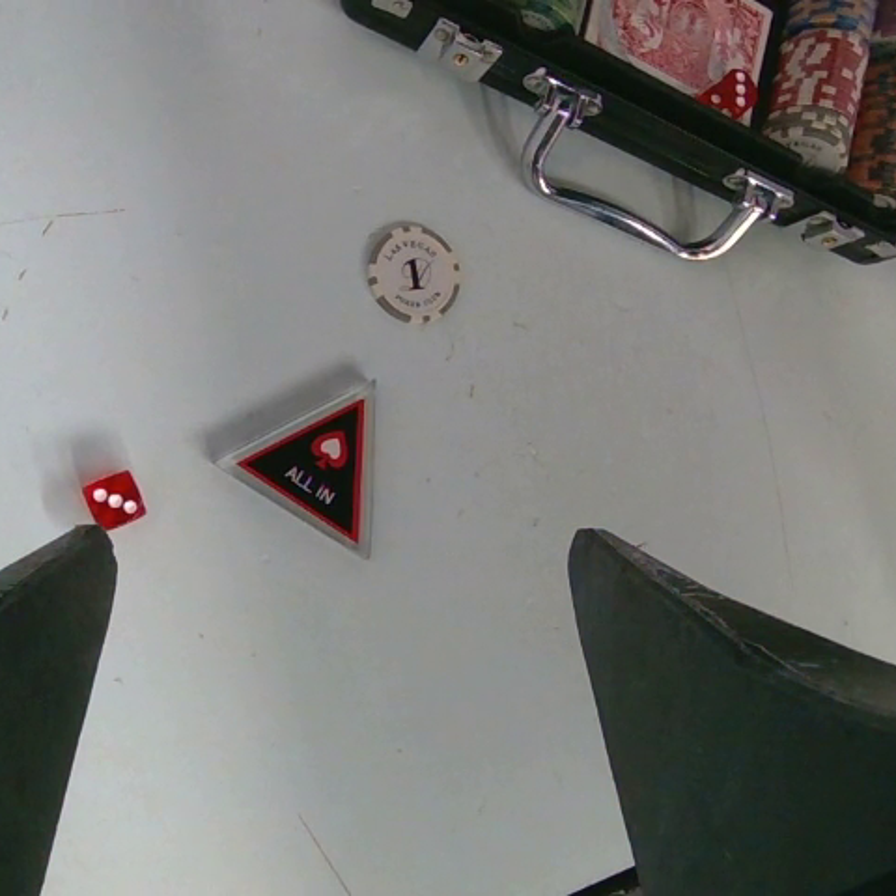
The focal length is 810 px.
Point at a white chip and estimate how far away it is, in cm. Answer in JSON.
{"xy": [415, 271], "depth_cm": 32.9}
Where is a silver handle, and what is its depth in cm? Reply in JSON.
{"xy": [570, 103], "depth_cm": 32.3}
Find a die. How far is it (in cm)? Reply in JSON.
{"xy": [112, 495], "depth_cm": 27.5}
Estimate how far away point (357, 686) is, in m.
0.315
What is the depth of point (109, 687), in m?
0.286
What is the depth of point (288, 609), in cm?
30.8
